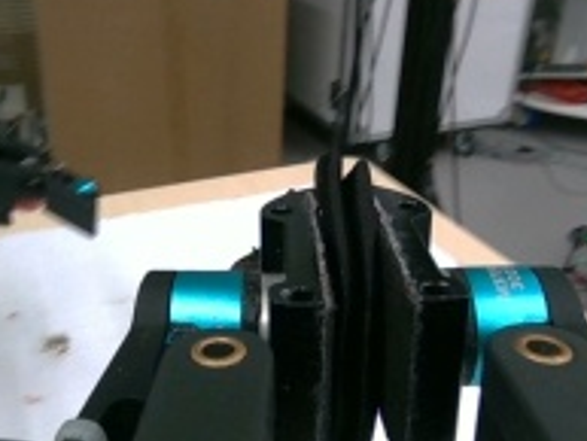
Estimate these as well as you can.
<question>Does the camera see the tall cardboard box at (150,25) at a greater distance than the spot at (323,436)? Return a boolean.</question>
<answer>True</answer>
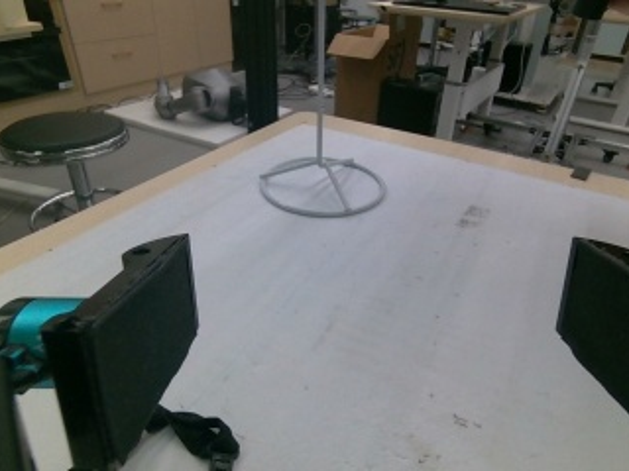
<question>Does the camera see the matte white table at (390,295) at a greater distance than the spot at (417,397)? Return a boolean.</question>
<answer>True</answer>
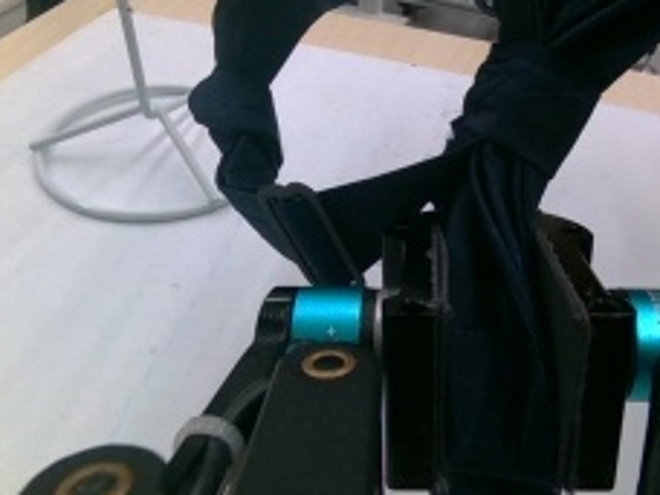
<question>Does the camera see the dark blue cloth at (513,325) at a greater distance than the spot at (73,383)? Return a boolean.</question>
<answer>False</answer>
